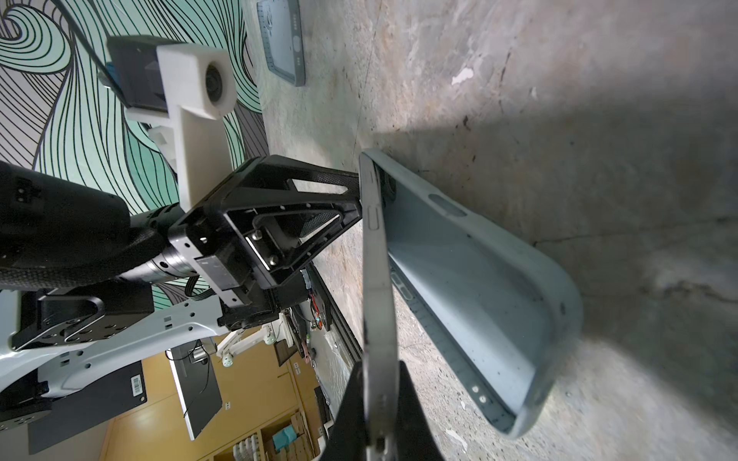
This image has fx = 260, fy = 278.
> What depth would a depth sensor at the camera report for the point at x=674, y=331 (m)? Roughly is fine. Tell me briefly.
Maybe 0.07 m.
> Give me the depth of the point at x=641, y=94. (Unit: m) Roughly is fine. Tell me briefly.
Depth: 0.06 m.
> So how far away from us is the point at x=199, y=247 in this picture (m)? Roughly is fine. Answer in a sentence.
It's roughly 0.15 m from the lens.
